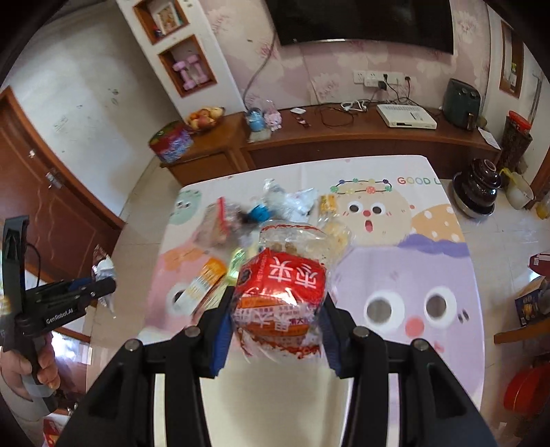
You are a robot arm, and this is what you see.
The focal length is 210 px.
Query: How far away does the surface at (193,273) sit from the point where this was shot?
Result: 39.9cm.
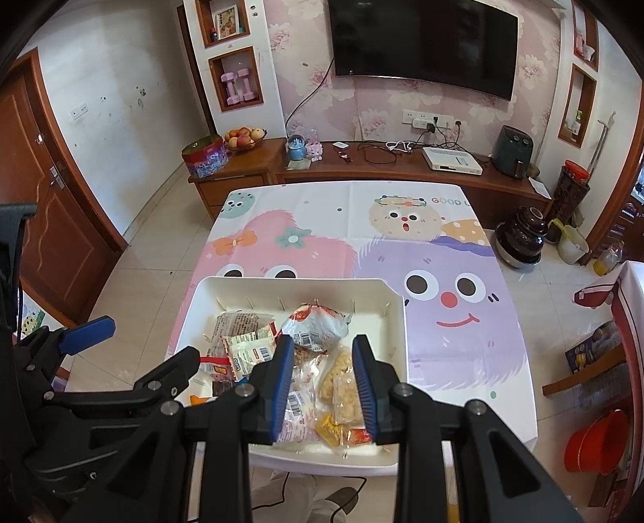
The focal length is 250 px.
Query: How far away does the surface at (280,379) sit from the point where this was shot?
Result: 9.3cm.
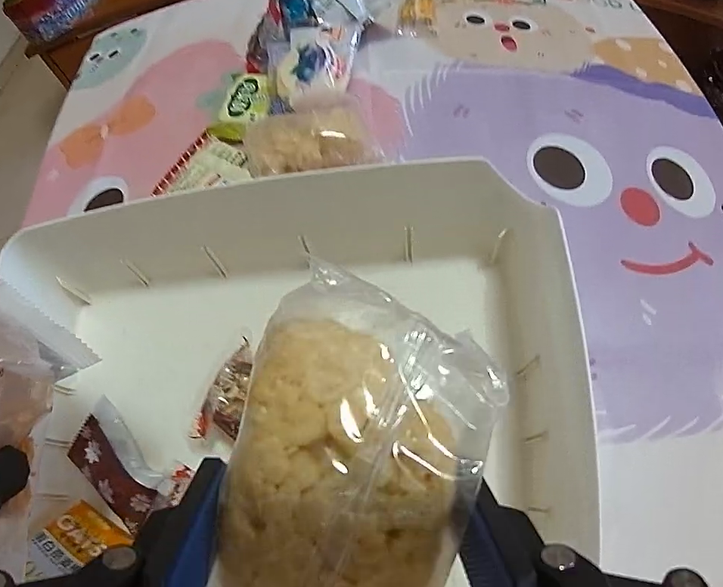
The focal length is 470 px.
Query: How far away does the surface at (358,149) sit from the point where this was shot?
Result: 29.3cm.
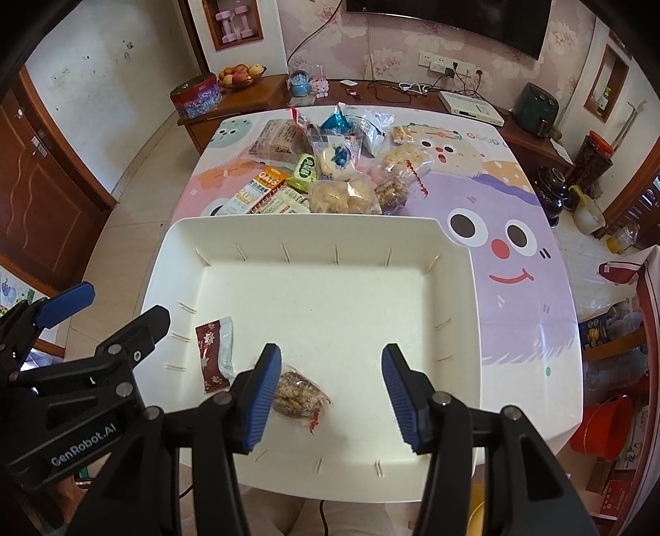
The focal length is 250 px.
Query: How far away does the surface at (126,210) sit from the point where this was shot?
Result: 134.0cm.
